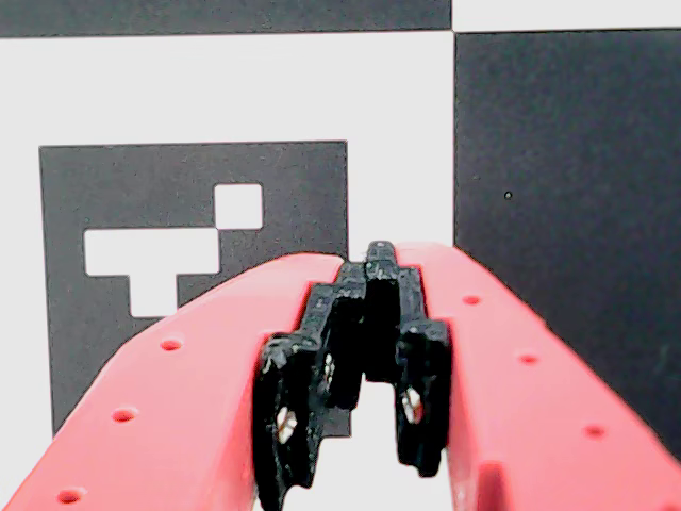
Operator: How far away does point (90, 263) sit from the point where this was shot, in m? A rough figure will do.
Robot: 0.09
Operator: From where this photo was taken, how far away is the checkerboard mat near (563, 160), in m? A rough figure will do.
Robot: 0.09
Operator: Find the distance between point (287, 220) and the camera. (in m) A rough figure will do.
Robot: 0.09
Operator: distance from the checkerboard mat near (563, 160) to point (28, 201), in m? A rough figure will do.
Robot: 0.07
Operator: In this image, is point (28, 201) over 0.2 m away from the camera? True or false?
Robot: false
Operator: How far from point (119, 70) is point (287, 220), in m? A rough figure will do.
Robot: 0.03
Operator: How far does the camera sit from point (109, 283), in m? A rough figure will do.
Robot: 0.09
